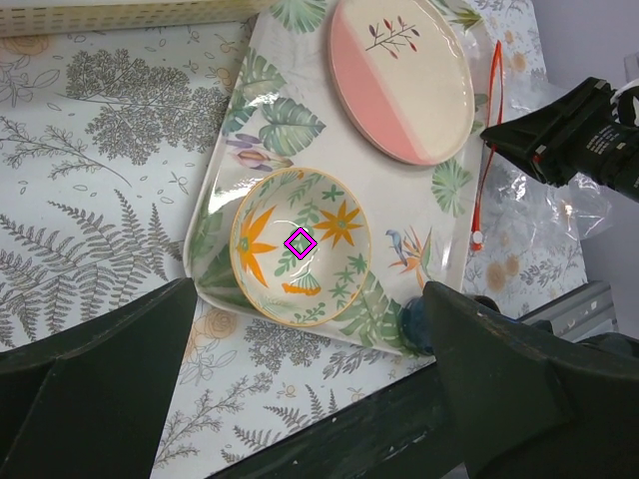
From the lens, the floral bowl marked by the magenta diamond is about 34.6 cm away.
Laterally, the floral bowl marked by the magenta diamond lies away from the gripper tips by 1.0 cm to the left.
